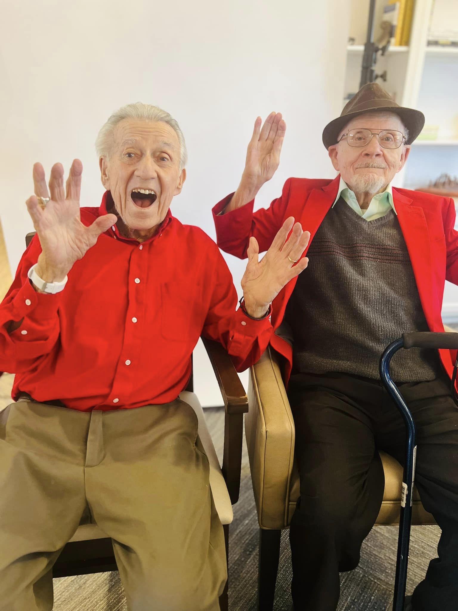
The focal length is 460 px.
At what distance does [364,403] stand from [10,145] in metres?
1.60

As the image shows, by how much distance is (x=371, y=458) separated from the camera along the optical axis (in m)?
1.28

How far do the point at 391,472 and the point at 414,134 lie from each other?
3.51ft

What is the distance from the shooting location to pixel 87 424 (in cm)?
122

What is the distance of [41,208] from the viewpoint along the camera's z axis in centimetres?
104

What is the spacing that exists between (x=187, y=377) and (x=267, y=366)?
0.25m

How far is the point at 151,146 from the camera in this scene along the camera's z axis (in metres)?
1.27

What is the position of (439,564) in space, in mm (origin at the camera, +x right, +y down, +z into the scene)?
(543, 668, 1176)

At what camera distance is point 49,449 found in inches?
45.1

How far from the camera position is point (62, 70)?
1.71 meters

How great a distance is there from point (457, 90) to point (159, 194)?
7.70 ft

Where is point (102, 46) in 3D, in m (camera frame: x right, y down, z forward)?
(-0.48, -0.97, 1.71)

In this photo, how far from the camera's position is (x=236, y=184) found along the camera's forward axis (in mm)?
2006

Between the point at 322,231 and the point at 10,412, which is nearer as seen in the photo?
the point at 10,412

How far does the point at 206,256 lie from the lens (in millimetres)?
1397

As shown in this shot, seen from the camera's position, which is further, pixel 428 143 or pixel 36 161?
pixel 428 143

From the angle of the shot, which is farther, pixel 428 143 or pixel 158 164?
pixel 428 143

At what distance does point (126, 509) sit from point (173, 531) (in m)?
0.12

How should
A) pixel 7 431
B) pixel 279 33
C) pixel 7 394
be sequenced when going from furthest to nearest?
pixel 7 394, pixel 279 33, pixel 7 431

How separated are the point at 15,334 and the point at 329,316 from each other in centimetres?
91

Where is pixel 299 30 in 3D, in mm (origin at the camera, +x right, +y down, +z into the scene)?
(280, -1093, 1810)

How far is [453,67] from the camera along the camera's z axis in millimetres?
2666

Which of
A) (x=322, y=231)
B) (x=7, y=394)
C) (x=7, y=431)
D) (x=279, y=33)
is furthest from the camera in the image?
(x=7, y=394)
